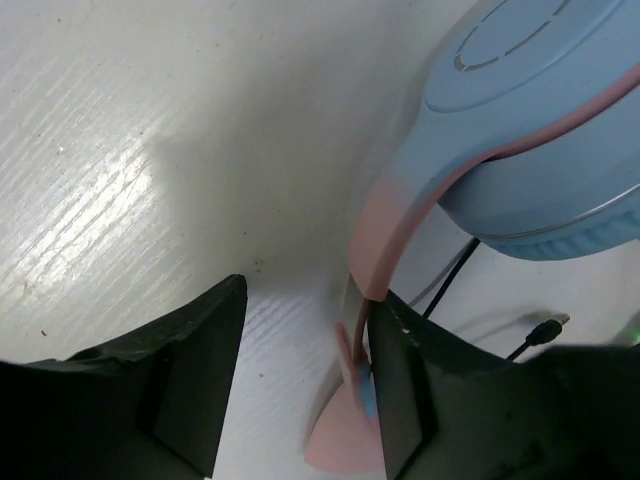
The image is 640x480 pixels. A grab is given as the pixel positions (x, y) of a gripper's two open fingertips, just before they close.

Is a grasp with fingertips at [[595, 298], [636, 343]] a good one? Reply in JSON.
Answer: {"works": false, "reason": "misses"}

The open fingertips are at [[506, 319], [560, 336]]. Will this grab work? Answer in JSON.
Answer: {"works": true}

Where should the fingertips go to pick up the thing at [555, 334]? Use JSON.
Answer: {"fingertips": [[516, 309], [542, 351]]}

